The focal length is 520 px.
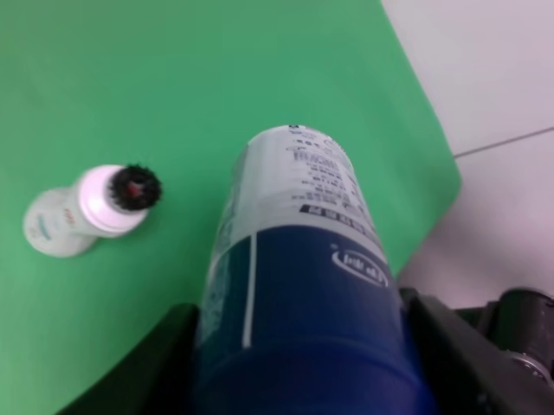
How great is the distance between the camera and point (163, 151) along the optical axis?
0.480 m

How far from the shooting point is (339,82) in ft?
2.233

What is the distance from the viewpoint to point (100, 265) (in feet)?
1.370

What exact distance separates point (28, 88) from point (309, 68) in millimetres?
339

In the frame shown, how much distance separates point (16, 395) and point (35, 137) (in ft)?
0.612

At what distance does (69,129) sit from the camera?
0.424m

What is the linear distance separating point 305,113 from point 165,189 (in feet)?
0.731

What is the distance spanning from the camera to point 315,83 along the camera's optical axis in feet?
2.123

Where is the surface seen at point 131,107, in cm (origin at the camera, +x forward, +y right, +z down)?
(46.5, -12.7, -8.5)

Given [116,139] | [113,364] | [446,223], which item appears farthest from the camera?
[446,223]

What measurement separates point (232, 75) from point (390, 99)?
0.288 m

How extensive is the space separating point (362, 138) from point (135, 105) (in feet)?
1.065

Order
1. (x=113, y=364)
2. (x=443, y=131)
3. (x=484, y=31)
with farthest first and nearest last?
(x=443, y=131) > (x=484, y=31) > (x=113, y=364)

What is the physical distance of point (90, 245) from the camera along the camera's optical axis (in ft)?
1.308

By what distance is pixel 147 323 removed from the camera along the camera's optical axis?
435mm

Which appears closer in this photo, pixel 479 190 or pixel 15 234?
pixel 15 234

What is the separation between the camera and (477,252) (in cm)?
95.3

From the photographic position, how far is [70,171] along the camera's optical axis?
41.7 centimetres

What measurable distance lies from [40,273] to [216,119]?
0.749ft

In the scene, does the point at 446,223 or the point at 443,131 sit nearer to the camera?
the point at 443,131

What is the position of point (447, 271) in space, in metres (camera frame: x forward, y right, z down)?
(1.017, 0.328, 0.130)

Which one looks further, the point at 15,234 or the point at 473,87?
the point at 473,87

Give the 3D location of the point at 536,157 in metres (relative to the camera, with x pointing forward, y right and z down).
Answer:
(0.809, 0.395, -0.071)
